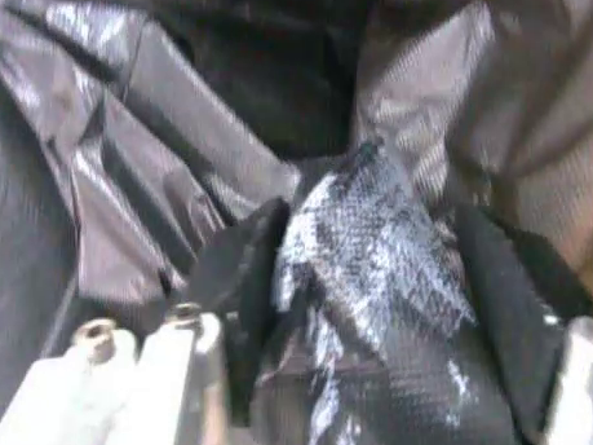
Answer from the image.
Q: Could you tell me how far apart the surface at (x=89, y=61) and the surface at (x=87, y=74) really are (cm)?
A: 0.6 cm
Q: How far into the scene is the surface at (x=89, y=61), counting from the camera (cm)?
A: 18.1 cm
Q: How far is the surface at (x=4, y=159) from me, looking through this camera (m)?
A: 0.179 m
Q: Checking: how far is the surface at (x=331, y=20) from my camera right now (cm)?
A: 18.9 cm
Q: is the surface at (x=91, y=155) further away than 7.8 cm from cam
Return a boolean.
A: true
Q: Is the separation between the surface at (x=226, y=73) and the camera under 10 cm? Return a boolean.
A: false
